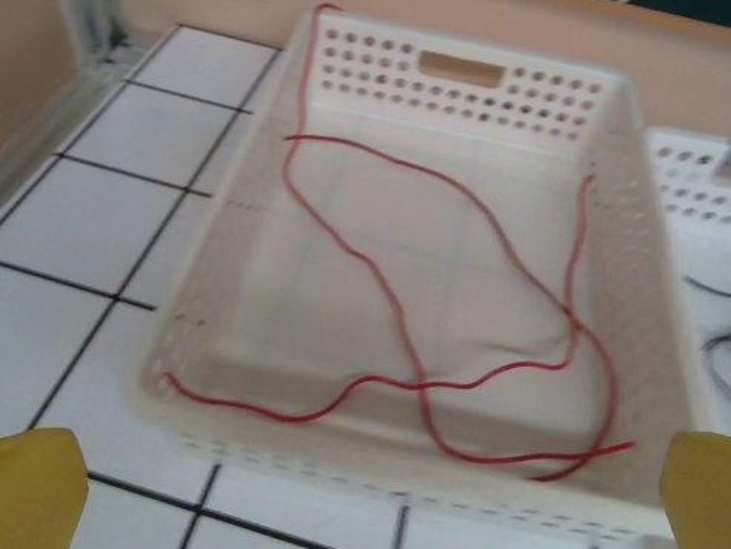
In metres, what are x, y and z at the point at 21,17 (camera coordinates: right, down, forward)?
(-0.283, -0.211, 0.468)

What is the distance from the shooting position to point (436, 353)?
36.2 cm

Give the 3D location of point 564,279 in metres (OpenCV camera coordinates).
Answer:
(0.139, 0.003, 0.410)

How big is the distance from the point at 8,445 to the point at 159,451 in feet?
0.792

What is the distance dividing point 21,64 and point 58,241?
203 mm

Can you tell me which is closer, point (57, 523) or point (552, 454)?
point (57, 523)

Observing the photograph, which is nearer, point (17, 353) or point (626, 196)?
point (17, 353)

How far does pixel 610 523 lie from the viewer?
0.238 meters

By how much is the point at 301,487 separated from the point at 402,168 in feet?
0.832

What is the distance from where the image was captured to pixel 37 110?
0.487 m

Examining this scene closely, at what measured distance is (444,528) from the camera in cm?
30.4

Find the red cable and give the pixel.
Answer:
(402,333)

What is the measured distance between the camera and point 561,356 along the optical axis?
371 millimetres

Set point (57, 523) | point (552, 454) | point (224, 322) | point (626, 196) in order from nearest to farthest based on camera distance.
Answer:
point (57, 523), point (552, 454), point (224, 322), point (626, 196)

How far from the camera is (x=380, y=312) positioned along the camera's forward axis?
1.231ft

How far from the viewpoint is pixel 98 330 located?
1.138 ft

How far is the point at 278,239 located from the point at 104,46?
307 mm

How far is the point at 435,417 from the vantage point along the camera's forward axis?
33.7 cm
